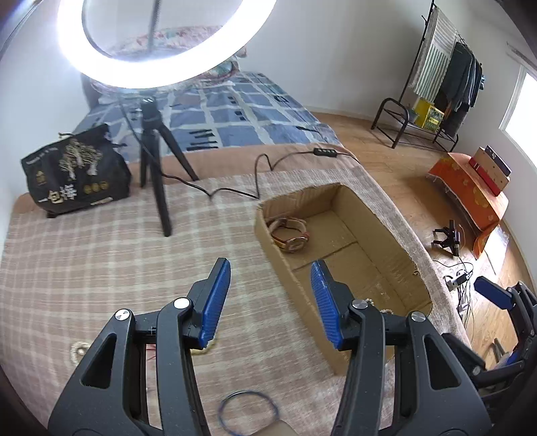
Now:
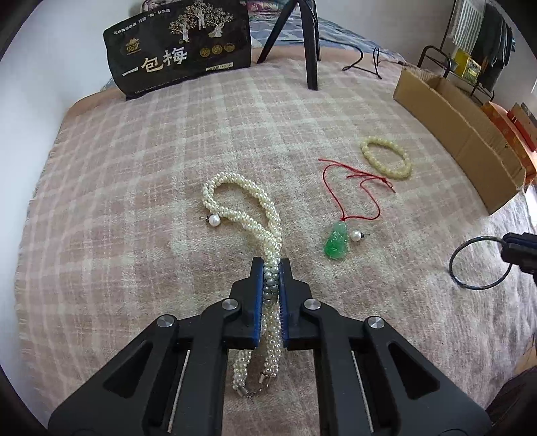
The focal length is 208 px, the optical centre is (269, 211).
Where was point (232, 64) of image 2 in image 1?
[110, 198]
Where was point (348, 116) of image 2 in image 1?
[174, 281]
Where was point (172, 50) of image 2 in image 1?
[64, 186]
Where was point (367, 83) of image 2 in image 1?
[229, 215]
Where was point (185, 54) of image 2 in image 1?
[74, 191]
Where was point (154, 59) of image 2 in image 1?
[56, 193]
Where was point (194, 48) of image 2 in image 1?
[79, 185]
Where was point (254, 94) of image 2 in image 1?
[112, 248]
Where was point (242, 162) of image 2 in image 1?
[92, 322]
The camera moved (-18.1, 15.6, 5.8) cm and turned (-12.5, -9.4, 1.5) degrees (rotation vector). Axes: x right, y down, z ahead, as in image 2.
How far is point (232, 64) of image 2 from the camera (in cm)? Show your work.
In image 1: (110, 198)
Lens distortion: too large to triangulate
Depth by eye ≈ 27.3 cm
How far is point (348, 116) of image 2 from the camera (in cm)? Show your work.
In image 1: (174, 281)
Lens distortion: too large to triangulate
Depth by eye ≈ 22.2 cm
